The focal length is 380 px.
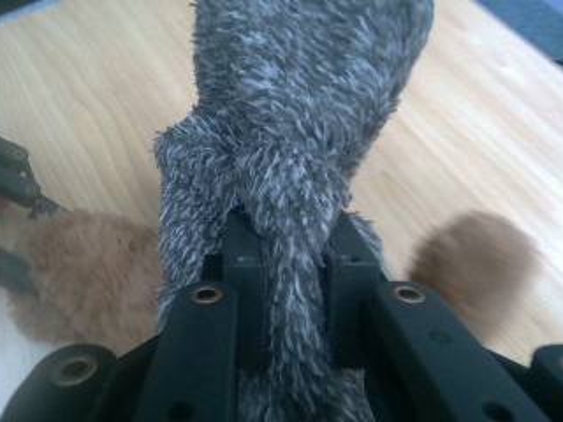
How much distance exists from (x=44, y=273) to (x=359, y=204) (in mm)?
211

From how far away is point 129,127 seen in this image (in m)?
0.303

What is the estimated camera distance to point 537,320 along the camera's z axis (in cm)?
26.5

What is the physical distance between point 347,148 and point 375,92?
0.052 ft

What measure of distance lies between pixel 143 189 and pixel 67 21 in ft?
0.677

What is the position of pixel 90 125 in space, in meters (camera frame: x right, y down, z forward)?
(-0.157, -0.070, 0.301)

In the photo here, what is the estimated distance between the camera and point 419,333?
0.063 meters

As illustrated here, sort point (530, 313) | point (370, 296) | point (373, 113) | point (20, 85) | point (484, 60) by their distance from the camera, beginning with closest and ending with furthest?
point (370, 296) → point (373, 113) → point (530, 313) → point (20, 85) → point (484, 60)

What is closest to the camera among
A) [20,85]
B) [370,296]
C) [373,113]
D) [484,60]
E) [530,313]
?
[370,296]

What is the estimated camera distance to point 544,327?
26.4 cm

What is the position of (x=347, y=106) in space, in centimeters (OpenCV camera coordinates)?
(1.6, -2.6, 9.8)

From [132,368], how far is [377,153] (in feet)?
0.914

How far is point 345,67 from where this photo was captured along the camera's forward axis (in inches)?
3.85

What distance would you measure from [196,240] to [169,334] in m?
0.040

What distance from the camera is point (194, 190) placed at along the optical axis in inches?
4.09

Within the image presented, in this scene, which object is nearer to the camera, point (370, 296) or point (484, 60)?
point (370, 296)

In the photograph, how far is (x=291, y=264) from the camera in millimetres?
83

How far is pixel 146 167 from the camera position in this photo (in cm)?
28.8

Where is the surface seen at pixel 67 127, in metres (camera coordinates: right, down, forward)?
(-0.175, -0.069, 0.298)

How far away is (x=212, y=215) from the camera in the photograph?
0.100 metres

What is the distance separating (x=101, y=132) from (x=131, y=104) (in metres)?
0.036

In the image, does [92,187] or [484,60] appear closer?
[92,187]
